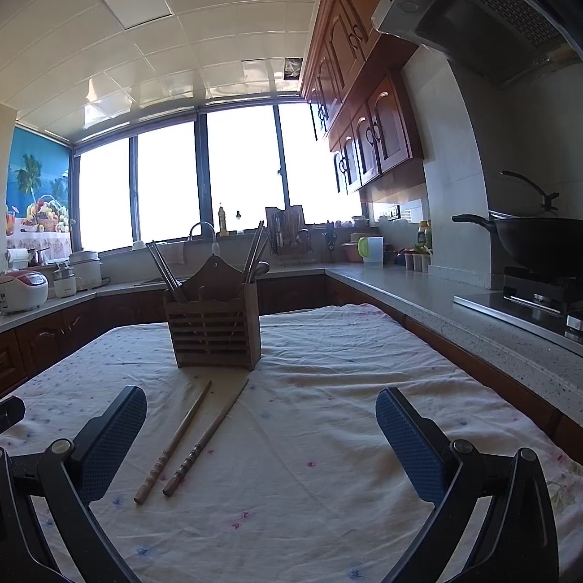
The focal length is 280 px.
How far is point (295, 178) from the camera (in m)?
2.084
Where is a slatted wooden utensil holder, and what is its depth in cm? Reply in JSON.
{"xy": [214, 328], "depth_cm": 43.8}
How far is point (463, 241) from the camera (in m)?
0.677
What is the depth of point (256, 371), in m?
0.430
